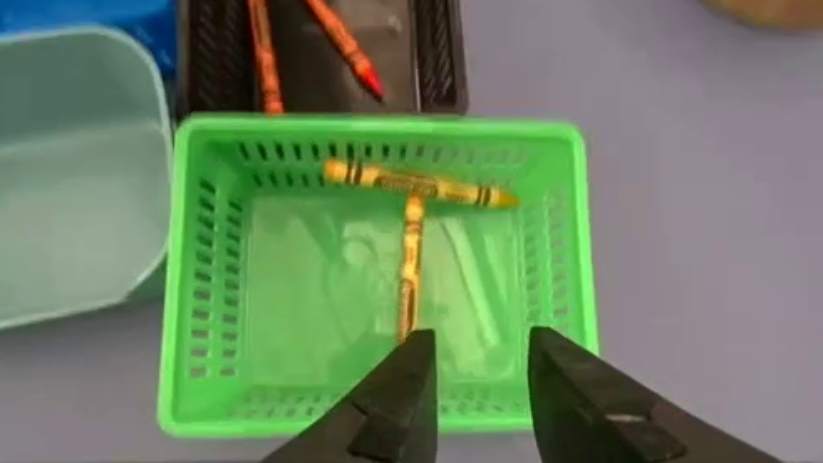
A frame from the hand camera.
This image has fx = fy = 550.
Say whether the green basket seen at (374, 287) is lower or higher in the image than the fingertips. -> Higher.
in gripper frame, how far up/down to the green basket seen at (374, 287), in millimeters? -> down: 40
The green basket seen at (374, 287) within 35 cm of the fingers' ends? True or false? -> True.
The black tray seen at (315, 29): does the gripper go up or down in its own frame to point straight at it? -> up
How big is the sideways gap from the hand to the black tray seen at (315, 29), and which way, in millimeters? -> left: 68
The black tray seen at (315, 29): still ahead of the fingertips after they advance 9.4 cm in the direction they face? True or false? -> True.
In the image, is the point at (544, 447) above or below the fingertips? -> Below.
